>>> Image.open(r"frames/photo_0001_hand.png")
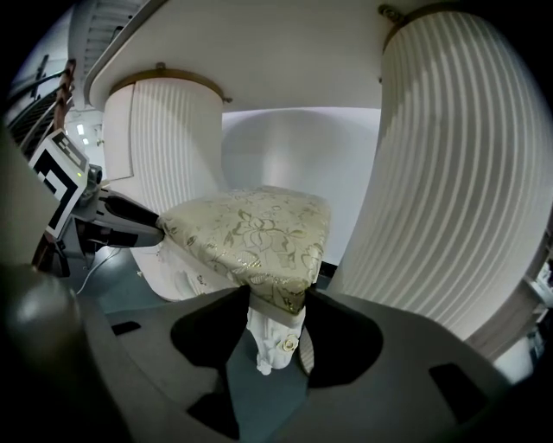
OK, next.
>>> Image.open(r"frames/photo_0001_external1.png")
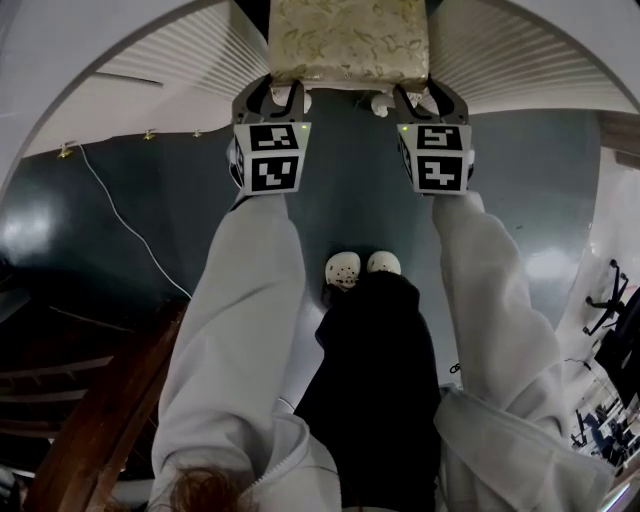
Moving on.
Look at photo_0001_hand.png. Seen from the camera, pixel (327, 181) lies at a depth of 53.3 cm.
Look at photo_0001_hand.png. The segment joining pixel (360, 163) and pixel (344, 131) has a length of 13.7 cm.
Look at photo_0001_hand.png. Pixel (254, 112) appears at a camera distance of 49.3 cm.
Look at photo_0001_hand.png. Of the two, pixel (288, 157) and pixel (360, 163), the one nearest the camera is pixel (360, 163).
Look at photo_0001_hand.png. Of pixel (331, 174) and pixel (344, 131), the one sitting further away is pixel (331, 174).
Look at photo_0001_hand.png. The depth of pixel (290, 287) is 9.0 cm.
